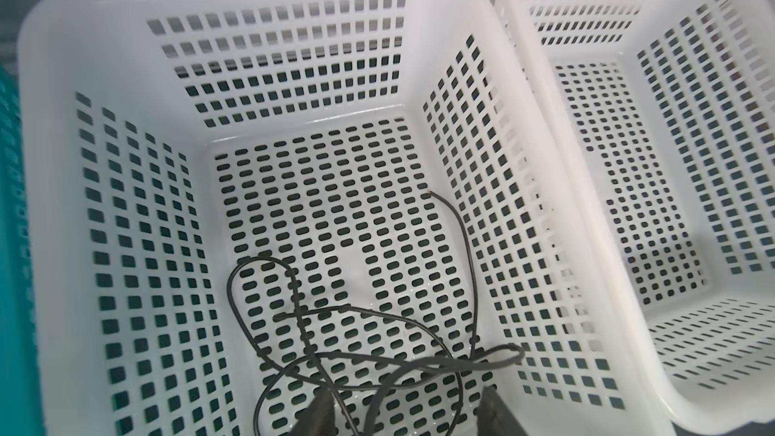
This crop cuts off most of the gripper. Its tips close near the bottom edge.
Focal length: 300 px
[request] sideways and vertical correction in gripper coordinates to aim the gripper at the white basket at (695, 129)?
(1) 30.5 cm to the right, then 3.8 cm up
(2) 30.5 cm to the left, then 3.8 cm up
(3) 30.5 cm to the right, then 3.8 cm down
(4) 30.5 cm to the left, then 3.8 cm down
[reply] 1
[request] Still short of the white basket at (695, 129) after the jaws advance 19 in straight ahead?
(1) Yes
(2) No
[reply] 2
